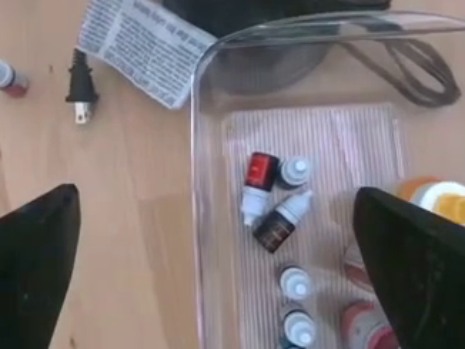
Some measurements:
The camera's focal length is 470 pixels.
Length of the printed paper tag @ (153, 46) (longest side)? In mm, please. 85 mm.
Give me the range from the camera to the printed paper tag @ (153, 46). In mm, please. 309 mm.
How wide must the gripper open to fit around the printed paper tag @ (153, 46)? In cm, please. 5.4 cm.
